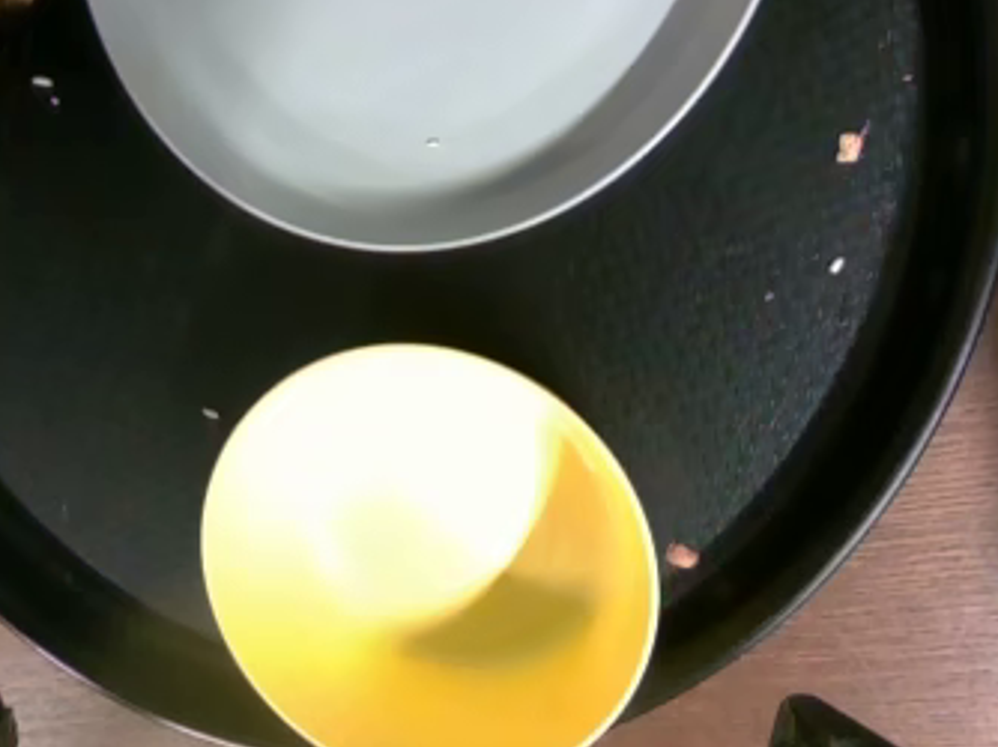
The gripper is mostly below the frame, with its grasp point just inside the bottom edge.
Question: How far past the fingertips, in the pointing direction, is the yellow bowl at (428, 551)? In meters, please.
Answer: 0.173

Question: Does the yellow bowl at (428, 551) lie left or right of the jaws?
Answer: right

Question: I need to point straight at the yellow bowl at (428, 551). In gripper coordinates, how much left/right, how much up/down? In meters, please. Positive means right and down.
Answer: [0.013, 0.095]

